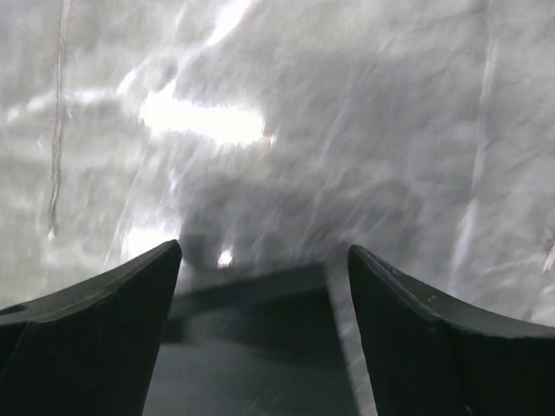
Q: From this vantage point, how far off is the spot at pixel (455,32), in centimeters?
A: 12.9
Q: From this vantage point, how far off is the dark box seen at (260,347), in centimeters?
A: 13.8
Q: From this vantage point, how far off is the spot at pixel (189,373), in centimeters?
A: 14.3
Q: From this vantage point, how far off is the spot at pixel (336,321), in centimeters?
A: 13.4
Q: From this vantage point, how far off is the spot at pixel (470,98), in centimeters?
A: 13.5
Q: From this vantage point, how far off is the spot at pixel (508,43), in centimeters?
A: 12.9
